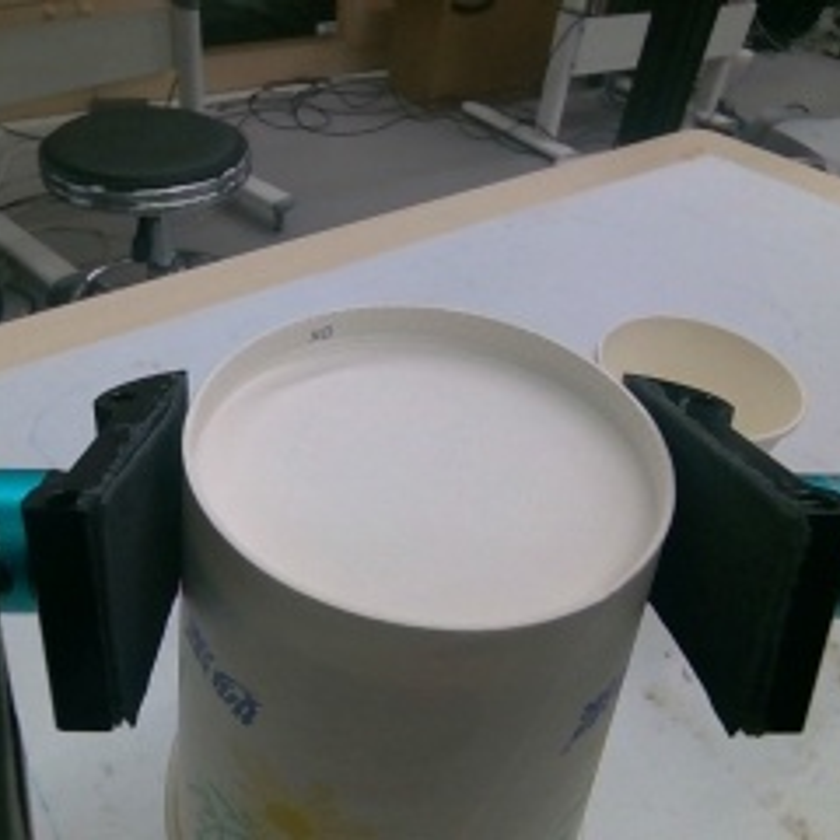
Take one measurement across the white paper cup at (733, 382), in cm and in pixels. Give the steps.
Actual size: about 6.9 cm
Edges: (616, 327), (802, 415)
Size in the image = sqrt((802 - 616)^2 + (415 - 327)^2) = 206 px
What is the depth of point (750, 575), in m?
0.077
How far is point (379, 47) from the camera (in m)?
2.803
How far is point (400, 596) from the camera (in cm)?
7.8
